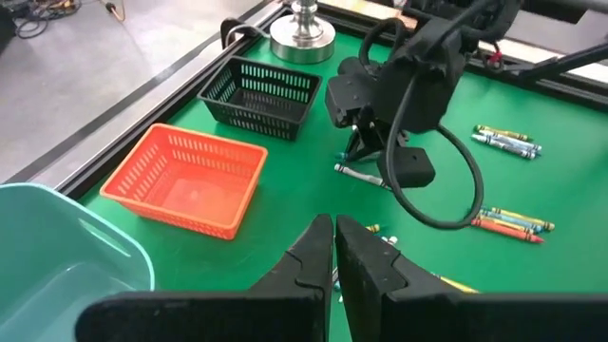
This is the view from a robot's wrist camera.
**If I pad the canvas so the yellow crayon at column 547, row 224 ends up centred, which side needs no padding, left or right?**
left

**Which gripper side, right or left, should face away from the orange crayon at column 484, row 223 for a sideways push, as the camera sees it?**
left

